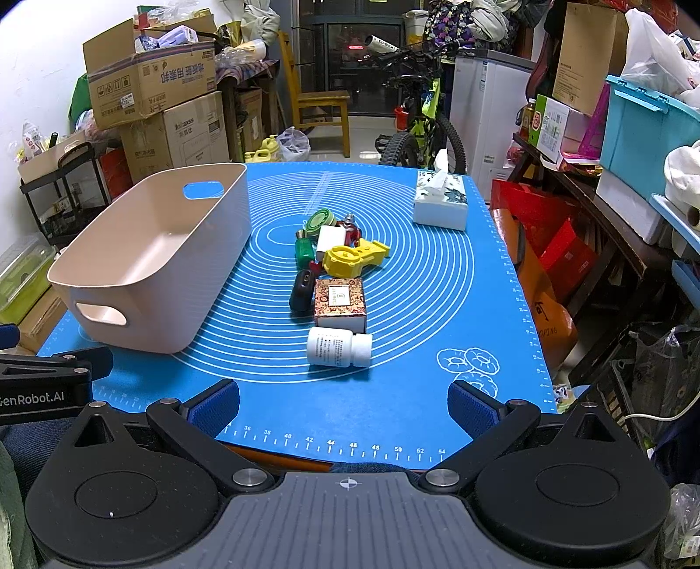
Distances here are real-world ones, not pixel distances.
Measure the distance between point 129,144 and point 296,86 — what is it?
4.353ft

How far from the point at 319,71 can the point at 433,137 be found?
7.402 ft

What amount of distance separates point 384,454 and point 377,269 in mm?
257

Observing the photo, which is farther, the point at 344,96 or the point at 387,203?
the point at 344,96

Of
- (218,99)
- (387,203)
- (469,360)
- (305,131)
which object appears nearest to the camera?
(469,360)

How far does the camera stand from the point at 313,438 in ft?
0.907

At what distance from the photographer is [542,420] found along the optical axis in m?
0.080

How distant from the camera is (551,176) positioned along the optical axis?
1.049 metres

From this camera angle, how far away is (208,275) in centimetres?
35.8

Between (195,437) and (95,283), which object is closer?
(195,437)

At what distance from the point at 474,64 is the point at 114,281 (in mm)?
1737

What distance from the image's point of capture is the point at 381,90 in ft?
9.064

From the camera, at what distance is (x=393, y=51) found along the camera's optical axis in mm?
1171

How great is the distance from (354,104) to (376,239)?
10.166 feet

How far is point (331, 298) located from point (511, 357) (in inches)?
8.46

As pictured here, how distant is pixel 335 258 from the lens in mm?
388

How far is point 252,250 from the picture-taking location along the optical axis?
484 mm

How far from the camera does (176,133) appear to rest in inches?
35.90

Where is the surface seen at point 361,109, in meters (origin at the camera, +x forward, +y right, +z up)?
(2.927, 0.174, 2.054)

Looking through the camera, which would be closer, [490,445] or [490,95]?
[490,445]

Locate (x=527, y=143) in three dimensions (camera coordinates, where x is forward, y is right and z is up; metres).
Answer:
(1.029, 0.722, 0.654)

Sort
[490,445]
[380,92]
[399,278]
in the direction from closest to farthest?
[490,445]
[399,278]
[380,92]

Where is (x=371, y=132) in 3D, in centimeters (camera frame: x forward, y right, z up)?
(251.3, 23.0, 151.3)
